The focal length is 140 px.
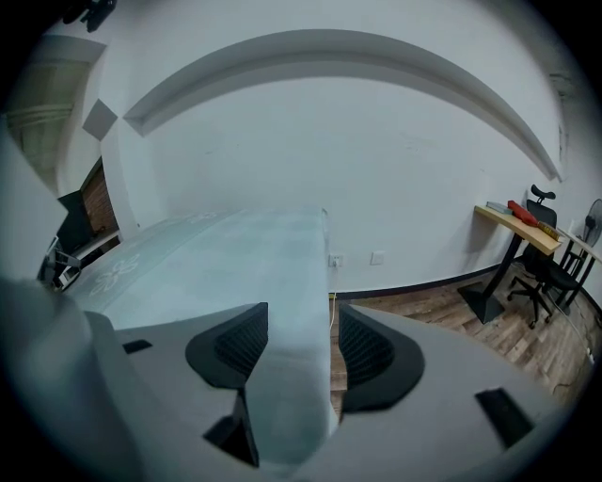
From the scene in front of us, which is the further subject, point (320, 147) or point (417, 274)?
point (417, 274)

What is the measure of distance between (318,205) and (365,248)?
390 millimetres

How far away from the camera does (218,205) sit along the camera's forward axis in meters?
0.745

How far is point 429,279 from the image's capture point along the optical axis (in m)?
0.920

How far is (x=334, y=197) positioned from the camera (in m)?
0.708

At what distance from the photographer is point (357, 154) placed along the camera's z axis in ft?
2.007

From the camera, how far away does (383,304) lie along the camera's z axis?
0.938 meters

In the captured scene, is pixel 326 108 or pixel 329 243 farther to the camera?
pixel 329 243

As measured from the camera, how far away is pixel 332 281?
3.101ft

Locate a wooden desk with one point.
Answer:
[517,225]

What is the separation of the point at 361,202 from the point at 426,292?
3.344 feet

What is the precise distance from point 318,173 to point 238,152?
42.4 cm

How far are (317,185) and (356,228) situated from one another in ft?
1.049

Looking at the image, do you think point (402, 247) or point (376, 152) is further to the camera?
point (402, 247)

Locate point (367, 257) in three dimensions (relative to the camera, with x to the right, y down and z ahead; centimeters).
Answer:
(41.4, 12.2, 85.1)

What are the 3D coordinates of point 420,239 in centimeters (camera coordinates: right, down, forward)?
(78.9, 0.9, 78.2)

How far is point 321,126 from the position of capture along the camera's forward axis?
56.4cm

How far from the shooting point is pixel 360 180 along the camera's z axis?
66.5 cm
